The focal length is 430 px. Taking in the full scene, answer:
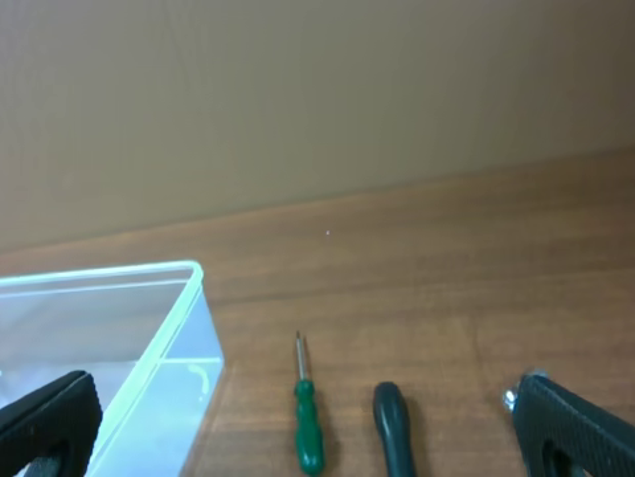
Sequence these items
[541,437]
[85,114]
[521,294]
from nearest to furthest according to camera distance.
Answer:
[541,437] → [521,294] → [85,114]

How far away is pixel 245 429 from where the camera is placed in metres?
0.311

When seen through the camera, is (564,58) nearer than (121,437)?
No

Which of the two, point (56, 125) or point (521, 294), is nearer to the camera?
point (521, 294)

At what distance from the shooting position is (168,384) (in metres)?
0.273

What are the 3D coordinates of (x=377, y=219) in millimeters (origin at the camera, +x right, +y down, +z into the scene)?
(76, -24, 550)

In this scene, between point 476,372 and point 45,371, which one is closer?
point 476,372

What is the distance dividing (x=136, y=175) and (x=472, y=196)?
48.1 cm

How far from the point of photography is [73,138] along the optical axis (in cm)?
61.5

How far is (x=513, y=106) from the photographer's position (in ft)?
1.846

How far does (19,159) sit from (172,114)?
26.2 cm

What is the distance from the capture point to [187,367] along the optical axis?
299 millimetres

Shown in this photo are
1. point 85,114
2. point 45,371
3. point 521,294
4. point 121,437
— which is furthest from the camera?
point 85,114

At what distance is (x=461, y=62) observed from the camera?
538 mm

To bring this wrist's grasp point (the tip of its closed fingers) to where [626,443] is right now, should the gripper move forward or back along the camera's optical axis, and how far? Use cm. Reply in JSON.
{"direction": "back", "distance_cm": 3.0}

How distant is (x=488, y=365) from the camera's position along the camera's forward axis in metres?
0.320

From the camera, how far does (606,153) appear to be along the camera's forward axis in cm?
58.6

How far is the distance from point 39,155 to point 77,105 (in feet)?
0.366

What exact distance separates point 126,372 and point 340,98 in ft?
1.351

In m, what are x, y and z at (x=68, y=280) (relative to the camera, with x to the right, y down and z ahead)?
(-0.213, 0.036, 0.360)

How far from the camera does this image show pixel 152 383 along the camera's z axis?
0.250 m

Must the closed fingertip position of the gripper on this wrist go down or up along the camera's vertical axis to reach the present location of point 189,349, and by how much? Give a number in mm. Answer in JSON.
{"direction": "down", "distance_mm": 43}

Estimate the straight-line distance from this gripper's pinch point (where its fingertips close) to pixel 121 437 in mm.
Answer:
179

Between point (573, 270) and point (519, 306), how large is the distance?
0.072 meters

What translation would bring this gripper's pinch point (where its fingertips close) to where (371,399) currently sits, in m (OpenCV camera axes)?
(0.041, 0.083, 0.219)

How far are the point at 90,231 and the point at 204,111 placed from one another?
294 mm

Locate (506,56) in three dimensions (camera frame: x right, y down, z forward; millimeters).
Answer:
(233, -225, 532)
